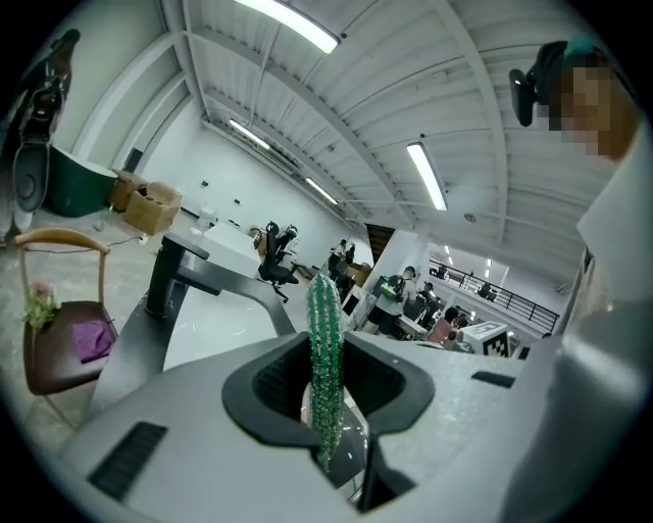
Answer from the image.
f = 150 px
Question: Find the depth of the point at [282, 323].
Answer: roughly 56.0 cm

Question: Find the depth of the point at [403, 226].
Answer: roughly 372.7 cm

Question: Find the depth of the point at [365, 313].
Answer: roughly 318.6 cm

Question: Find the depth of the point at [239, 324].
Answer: roughly 43.7 cm

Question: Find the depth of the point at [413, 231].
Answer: roughly 349.1 cm

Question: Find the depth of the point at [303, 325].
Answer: roughly 230.9 cm

